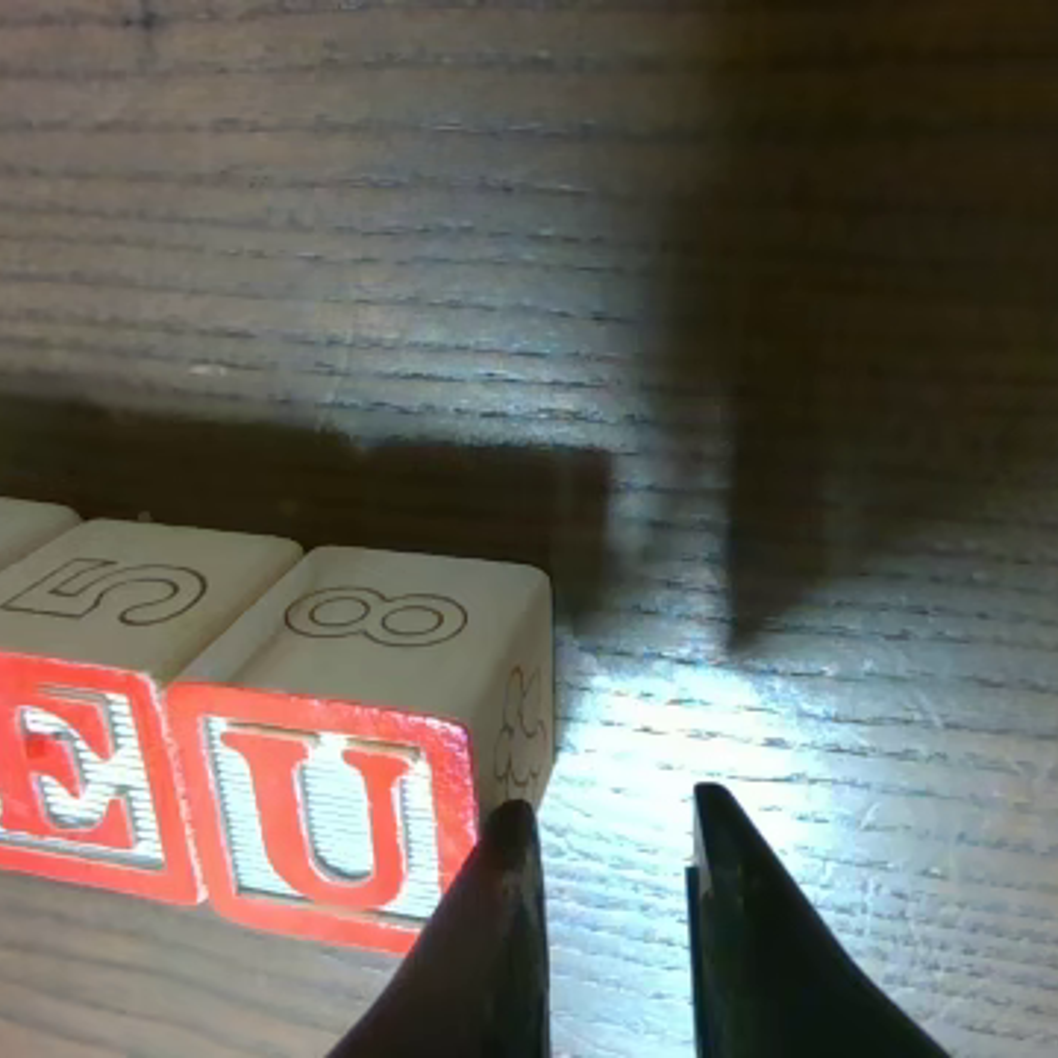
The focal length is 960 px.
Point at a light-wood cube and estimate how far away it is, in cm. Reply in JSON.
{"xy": [39, 665], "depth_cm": 9.0}
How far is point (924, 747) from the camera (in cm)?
10.8
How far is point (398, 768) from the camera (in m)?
0.085
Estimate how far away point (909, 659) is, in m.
0.104
